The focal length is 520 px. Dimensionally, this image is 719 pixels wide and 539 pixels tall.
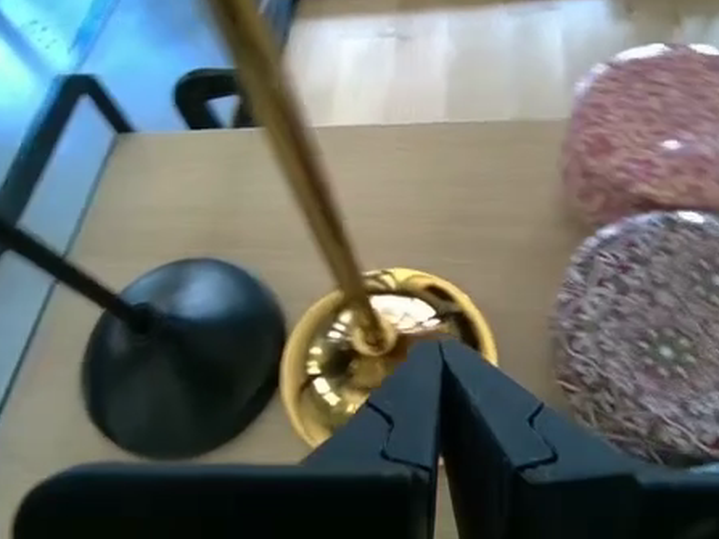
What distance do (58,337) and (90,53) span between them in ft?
7.15

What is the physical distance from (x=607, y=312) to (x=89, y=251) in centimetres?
18.8

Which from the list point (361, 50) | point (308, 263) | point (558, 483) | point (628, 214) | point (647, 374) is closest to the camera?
point (558, 483)

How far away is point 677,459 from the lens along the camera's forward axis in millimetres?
107

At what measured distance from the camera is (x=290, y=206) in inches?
7.99

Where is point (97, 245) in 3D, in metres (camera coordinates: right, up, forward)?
(-0.103, 0.010, 0.210)

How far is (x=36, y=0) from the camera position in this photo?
7.320 ft

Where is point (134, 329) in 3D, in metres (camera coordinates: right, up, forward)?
(-0.065, -0.017, 0.153)

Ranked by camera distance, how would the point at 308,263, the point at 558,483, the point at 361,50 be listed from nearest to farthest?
the point at 558,483 → the point at 308,263 → the point at 361,50

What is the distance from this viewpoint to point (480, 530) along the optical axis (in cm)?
7.2

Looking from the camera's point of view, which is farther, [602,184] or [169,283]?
[169,283]

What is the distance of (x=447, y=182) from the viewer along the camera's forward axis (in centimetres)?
19.5

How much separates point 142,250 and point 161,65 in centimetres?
192.8

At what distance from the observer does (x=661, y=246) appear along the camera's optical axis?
4.92 inches

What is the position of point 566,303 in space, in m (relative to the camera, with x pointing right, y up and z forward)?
(0.051, -0.008, 0.125)

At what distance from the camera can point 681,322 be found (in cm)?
11.6

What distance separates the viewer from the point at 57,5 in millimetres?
2192

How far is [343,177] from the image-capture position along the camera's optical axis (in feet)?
0.67

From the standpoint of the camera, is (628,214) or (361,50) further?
(361,50)

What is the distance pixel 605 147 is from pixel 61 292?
7.69 inches

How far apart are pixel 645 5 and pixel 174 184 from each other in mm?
424

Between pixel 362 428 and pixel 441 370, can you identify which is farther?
pixel 441 370

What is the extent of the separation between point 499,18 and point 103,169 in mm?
366
